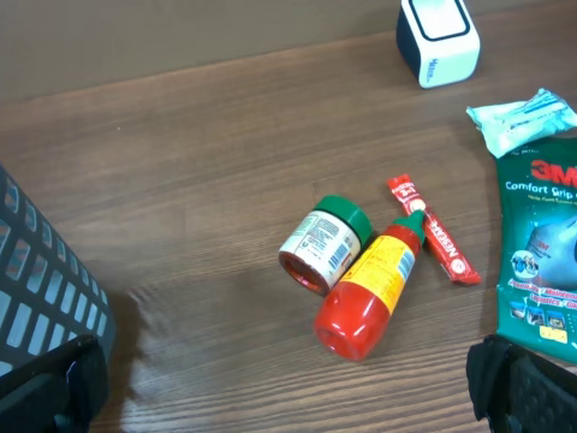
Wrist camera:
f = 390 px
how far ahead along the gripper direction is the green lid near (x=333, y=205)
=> 11.4 inches.
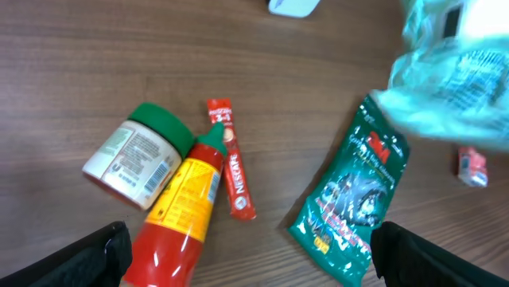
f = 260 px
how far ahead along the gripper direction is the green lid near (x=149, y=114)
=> 5.9 inches.
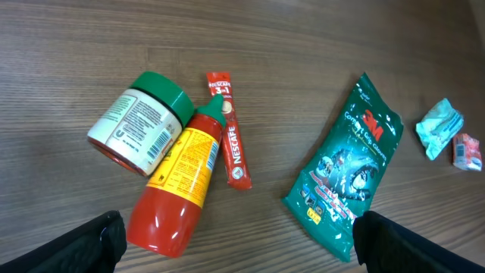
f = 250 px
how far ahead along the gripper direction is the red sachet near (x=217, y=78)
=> 9.7 inches.
